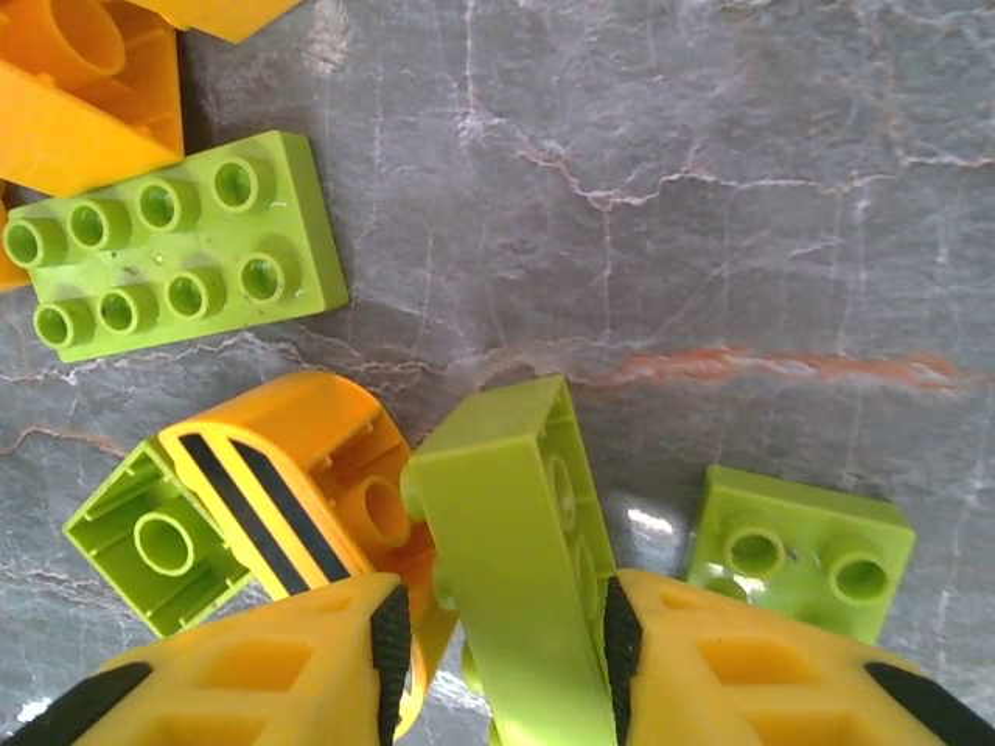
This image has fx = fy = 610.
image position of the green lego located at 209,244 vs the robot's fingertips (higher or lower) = higher
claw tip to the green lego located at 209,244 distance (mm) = 80
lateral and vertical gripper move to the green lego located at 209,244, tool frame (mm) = 54 left, 45 up
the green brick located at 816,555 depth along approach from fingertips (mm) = 7
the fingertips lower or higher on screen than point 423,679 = higher
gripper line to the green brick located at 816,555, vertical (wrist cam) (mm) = 2 up
